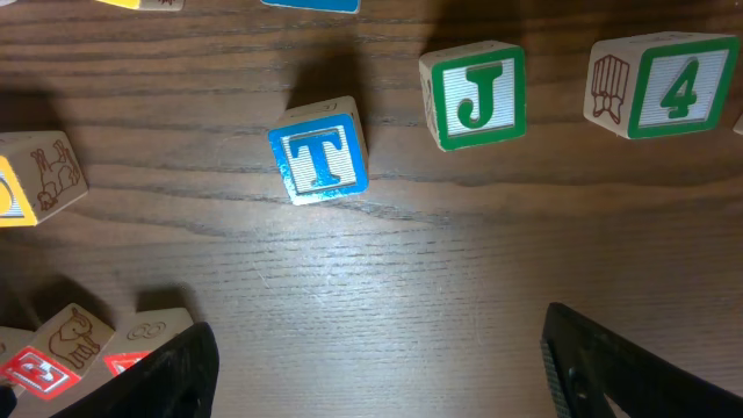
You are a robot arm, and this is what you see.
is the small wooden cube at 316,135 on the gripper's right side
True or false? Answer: false
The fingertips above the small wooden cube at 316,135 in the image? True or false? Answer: false
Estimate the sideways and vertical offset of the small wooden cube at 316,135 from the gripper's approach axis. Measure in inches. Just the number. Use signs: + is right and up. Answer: (-0.7, 1.6)
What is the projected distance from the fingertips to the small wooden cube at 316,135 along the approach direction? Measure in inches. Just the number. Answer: 2.2
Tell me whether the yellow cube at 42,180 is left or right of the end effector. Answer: left
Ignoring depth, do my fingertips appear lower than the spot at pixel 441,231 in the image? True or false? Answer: true
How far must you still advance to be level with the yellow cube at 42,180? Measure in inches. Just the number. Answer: 2.6
